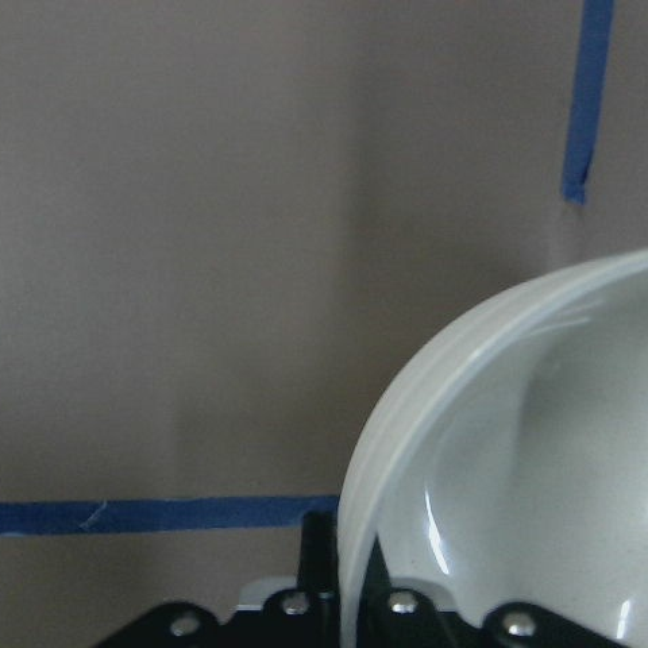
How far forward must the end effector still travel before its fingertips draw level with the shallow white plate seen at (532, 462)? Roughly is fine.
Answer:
0.04 m
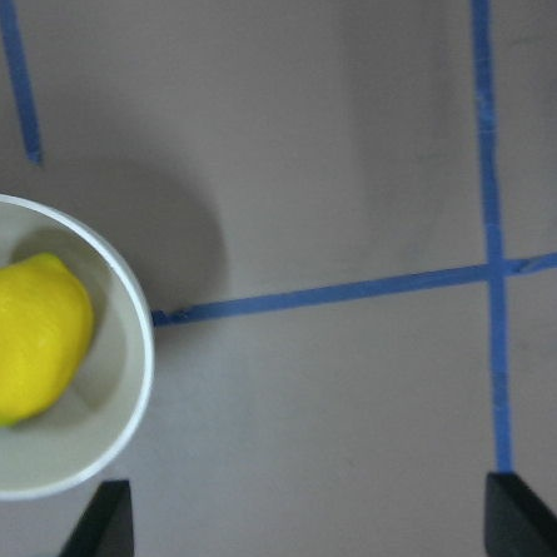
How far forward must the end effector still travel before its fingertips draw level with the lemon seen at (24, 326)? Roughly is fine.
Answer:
0.12 m
